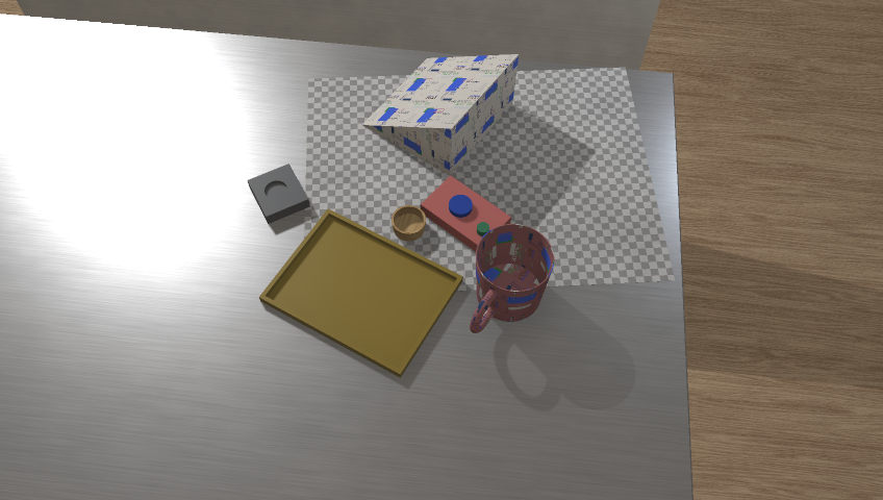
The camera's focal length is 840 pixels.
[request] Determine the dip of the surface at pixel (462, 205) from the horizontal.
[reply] 0 degrees
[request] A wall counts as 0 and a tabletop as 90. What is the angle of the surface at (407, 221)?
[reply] 90 degrees
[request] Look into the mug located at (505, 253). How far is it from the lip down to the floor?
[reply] 8 centimetres
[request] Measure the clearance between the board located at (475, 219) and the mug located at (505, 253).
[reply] 2 centimetres
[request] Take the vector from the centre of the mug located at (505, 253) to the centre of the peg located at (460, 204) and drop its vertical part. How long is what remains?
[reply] 12 centimetres
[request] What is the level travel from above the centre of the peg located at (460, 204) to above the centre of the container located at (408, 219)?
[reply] 6 centimetres
